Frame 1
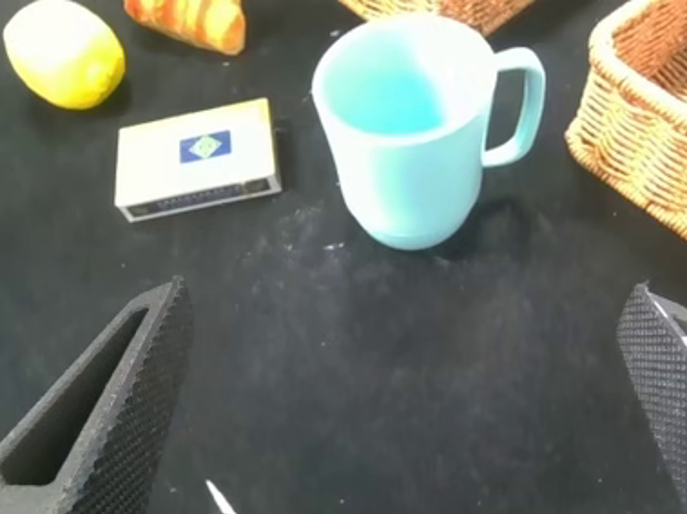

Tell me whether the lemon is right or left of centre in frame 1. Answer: left
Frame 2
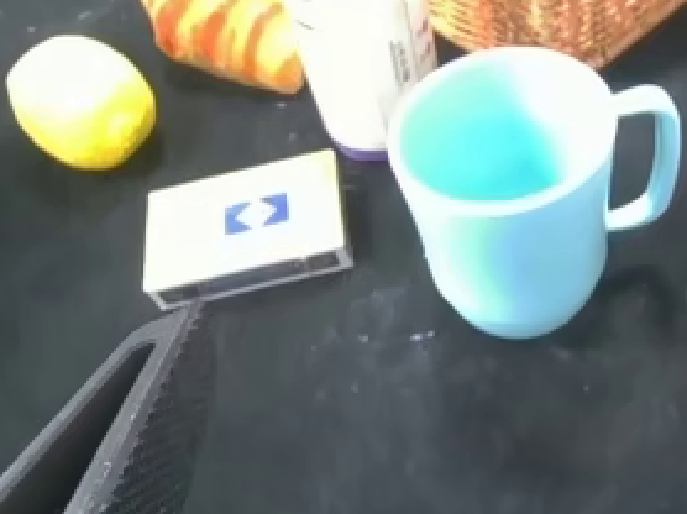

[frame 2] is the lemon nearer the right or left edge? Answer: left
